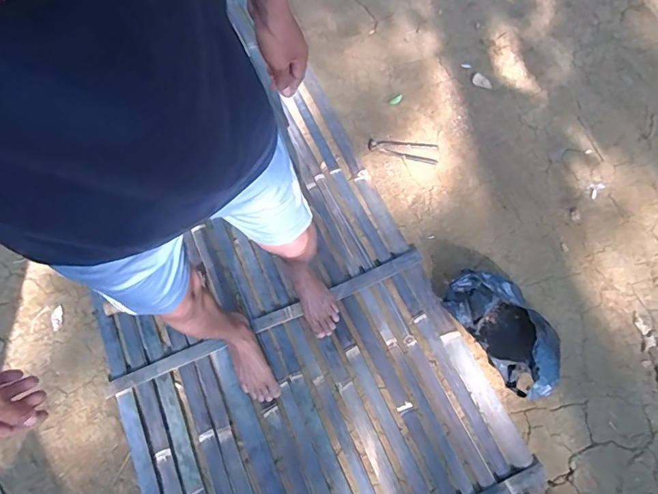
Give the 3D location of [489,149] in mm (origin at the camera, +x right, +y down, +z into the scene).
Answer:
(498, -303, 1418)

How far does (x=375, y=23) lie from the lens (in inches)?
65.68

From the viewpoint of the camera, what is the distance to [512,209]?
1.347 m

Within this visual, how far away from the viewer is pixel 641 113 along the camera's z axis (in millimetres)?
1417

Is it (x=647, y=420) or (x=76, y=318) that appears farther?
(x=76, y=318)

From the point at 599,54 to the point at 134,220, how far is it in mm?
1691

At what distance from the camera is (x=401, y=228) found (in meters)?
1.330

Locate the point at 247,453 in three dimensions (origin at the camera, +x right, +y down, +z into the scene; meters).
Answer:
(-0.197, 0.497, 1.097)

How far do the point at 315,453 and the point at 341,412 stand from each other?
0.112 m

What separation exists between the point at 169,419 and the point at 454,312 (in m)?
0.766

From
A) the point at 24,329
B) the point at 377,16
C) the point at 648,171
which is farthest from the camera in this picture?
the point at 377,16

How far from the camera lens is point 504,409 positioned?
43.74 inches

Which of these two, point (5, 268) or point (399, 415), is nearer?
point (399, 415)

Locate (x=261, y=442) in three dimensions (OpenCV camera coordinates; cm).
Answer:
(-16.5, 47.5, 110.6)

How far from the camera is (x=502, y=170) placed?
4.527 ft

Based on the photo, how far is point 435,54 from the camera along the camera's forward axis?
159.2cm

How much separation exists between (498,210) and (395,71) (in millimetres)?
604

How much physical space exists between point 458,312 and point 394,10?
1169 millimetres

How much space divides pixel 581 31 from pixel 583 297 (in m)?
1.009

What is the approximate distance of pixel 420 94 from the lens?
5.109 feet

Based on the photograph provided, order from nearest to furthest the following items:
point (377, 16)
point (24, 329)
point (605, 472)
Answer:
point (605, 472), point (24, 329), point (377, 16)

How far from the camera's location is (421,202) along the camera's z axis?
136.7cm

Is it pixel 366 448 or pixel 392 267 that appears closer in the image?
pixel 366 448
